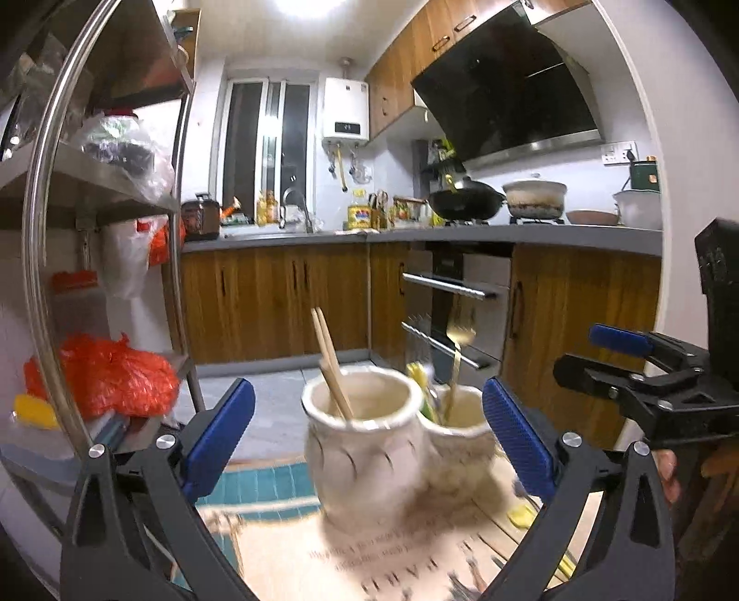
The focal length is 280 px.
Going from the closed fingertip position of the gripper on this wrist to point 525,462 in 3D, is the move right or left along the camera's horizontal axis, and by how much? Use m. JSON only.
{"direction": "right", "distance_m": 0.050}

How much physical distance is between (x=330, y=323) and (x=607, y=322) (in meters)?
1.427

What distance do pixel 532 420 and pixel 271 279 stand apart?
1.537 meters

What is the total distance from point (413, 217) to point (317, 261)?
2.529ft

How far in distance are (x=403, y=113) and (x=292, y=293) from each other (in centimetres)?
125.0

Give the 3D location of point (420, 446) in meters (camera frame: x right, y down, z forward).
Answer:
(0.039, 0.103, 0.183)

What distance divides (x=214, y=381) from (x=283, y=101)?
2207 millimetres

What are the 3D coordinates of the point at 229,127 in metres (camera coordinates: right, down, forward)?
(-1.103, -1.424, 1.785)

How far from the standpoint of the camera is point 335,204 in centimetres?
206.5

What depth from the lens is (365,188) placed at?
2.101 meters

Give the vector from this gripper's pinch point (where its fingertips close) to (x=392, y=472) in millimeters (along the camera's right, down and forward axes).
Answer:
(18, 77, 33)

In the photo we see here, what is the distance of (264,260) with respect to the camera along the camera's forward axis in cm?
146.0

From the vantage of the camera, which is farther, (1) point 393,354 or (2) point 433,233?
(1) point 393,354

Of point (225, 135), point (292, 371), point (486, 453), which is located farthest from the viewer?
point (225, 135)

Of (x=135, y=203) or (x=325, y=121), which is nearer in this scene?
(x=135, y=203)

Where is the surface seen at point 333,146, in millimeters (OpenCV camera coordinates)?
(-254, -1210, 1955)

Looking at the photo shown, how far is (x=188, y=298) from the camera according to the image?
1350 mm

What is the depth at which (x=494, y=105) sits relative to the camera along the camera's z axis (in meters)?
0.969

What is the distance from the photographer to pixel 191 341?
1.399 meters

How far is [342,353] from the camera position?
1721mm

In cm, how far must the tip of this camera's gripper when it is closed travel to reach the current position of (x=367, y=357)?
167.8

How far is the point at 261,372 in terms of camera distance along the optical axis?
157.2 centimetres

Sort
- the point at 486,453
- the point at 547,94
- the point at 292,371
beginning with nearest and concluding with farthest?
1. the point at 486,453
2. the point at 547,94
3. the point at 292,371

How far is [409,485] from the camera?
17.2 cm

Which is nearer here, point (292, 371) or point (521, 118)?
point (521, 118)

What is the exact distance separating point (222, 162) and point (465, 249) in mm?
1985

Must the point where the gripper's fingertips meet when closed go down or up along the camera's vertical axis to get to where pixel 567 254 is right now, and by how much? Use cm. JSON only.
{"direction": "up", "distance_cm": 13.9}
